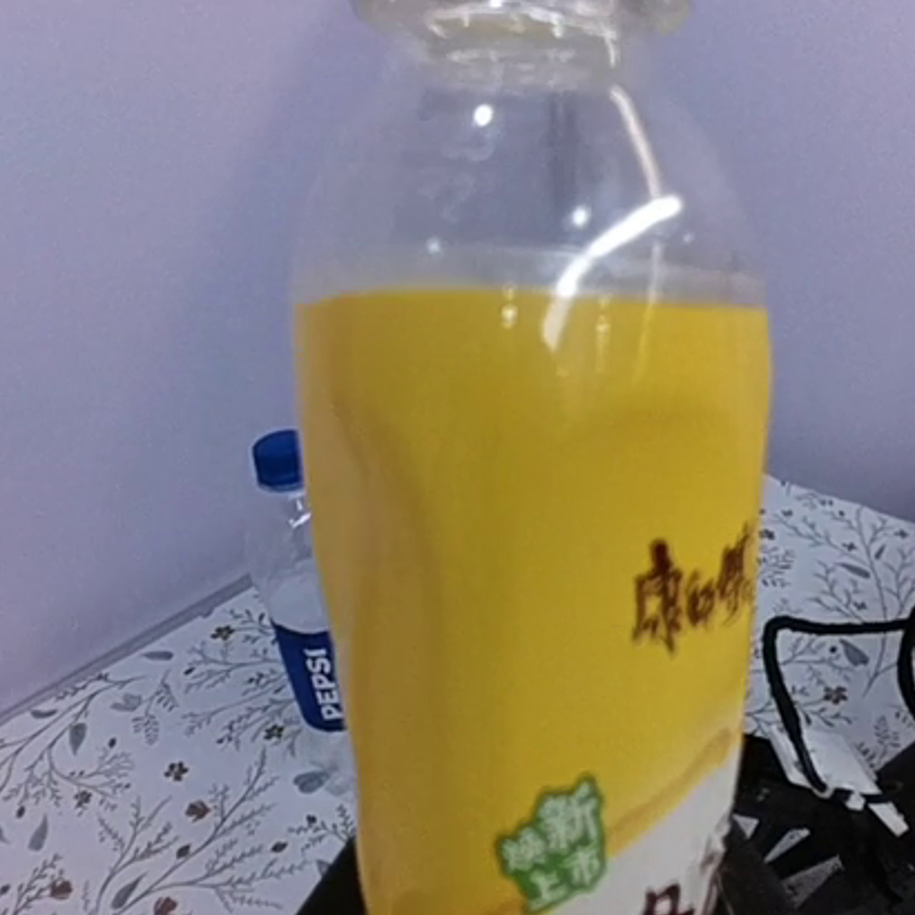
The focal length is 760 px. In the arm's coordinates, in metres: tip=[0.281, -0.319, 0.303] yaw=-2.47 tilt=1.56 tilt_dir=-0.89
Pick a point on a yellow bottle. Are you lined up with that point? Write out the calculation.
Yellow bottle: at (532, 625)
Spot straight below the gripper: (548, 822)
Gap right in the image ≈ -0.001 m
Gap up in the image ≈ -0.025 m, after correcting for the viewing angle (in raw pixels, the point is above the landing spot)
Image right, in the arm's axes = (cos(yaw), sin(yaw)) = (cos(-2.47), sin(-2.47)) = (-0.783, -0.622)
Image up, in the arm's axes = (-sin(yaw), cos(yaw)) = (0.622, -0.783)
Move = gap right * image right + gap up * image up = -0.001 * (-0.783, -0.622) + (-0.025) * (0.622, -0.783) = (-0.015, 0.020) m
Target = tip + move = (0.281, -0.319) + (-0.015, 0.020) = (0.266, -0.299) m
Distance to move = sqrt((-0.015)^2 + 0.020^2) = 0.025 m
Lined up (within 0.02 m)? 0.025 >= 0.02, so no
